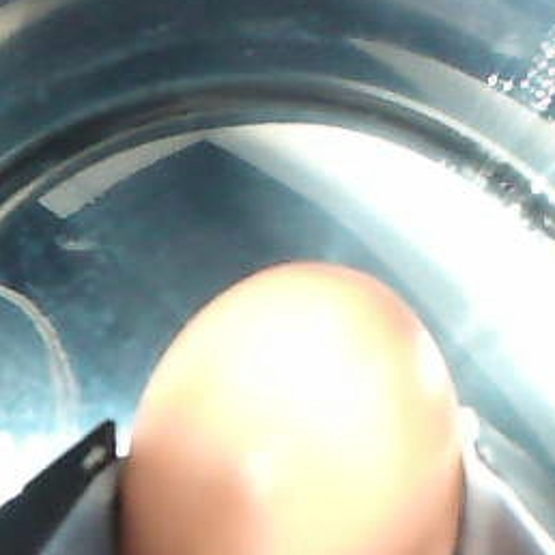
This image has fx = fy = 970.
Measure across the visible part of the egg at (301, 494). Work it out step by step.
Real size ≈ 4.2 cm
Edge pixels: (121, 494), (461, 494)
Apparent size = 461 − 121 = 340 px
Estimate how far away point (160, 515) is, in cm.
11.3
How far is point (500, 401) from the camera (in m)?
0.183
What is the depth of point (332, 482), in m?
0.110
